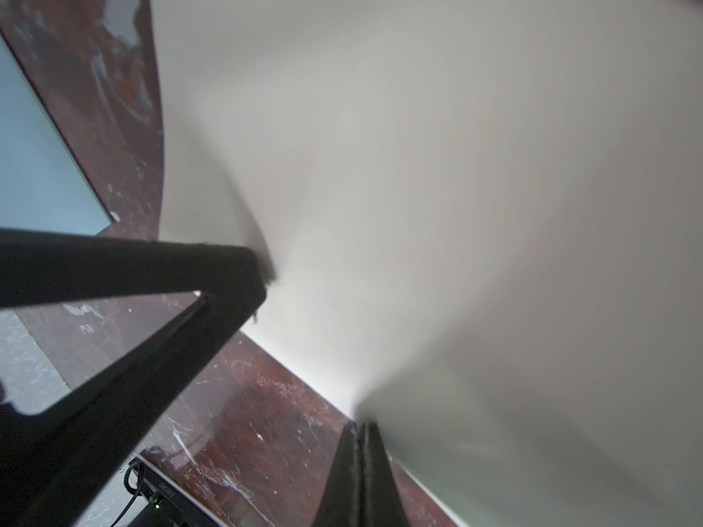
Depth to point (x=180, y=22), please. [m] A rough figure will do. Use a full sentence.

The distance from the camera to point (x=180, y=22) comes out to 0.07 meters.

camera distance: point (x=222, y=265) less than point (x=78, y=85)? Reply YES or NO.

YES.

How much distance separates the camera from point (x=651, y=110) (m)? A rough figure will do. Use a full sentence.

The z-distance from the camera to point (x=651, y=110) is 0.04 meters.

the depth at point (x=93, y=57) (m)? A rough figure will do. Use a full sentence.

In this image, the depth of point (x=93, y=57) is roughly 0.09 meters.

